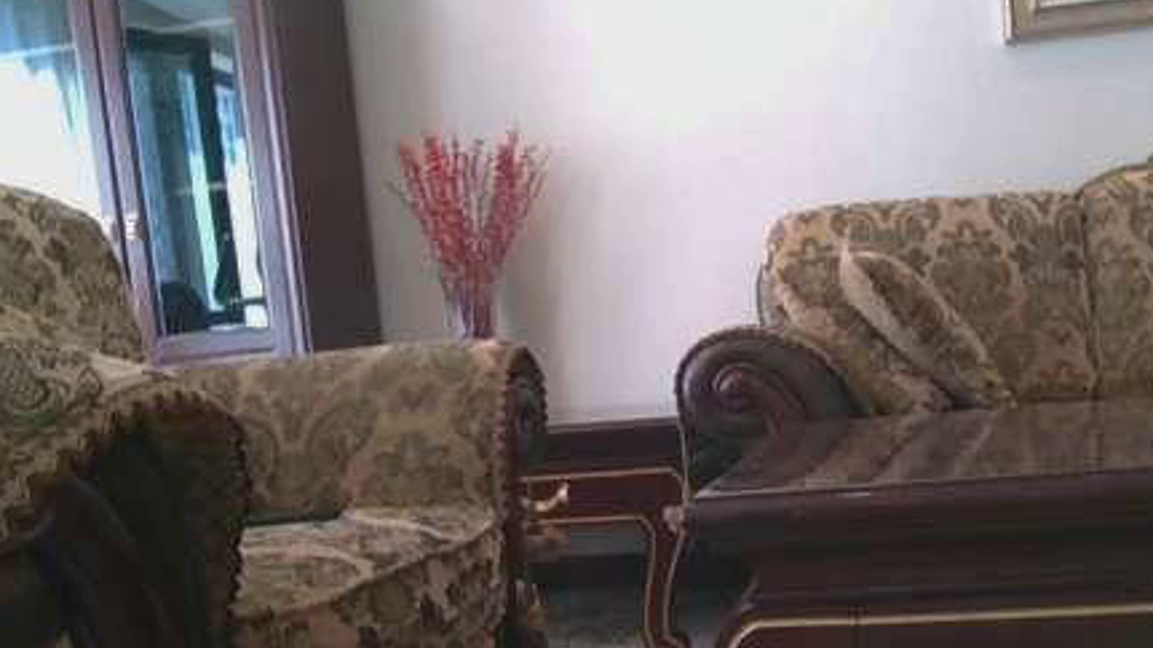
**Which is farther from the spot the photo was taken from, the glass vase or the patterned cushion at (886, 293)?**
the glass vase

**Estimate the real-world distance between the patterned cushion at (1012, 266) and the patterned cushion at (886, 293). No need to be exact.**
about 57cm

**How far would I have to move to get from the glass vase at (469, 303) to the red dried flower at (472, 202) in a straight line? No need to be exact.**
about 28cm

